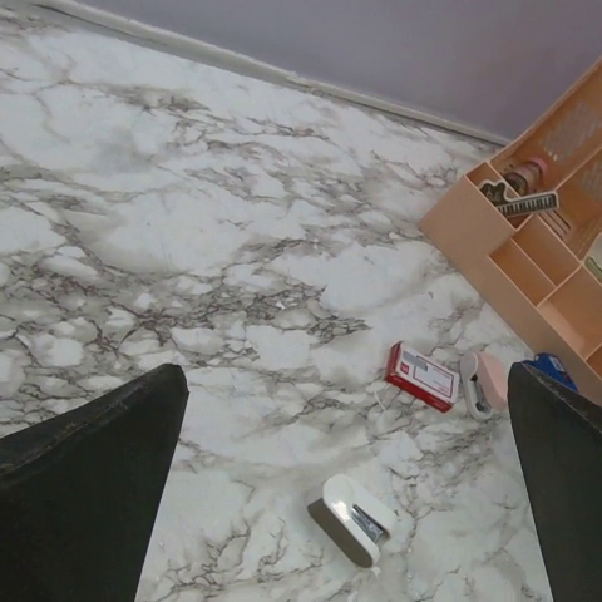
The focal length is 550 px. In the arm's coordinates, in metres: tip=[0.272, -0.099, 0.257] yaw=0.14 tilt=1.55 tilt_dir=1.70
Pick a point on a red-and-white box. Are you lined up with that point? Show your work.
Red-and-white box: pixel (415, 373)
Spot straight below the gripper: (140, 566)
Error right in the picture ≈ 0.193 m
Error up in the picture ≈ 0.183 m
Picture right, in the arm's axes = (cos(yaw), sin(yaw)) = (cos(0.14), sin(0.14)) = (0.990, 0.140)
Picture up, in the arm's axes = (-sin(yaw), cos(yaw)) = (-0.140, 0.990)
Move = error right × picture right + error up × picture up = 0.193 × (0.990, 0.140) + 0.183 × (-0.140, 0.990) = (0.165, 0.208) m
Goal = tip + move = (0.272, -0.099) + (0.165, 0.208) = (0.437, 0.109) m
Length of the move = √(0.165² + 0.208²) = 0.265 m
Lined up (within 0.02 m)? 0.265 ≥ 0.02, so no
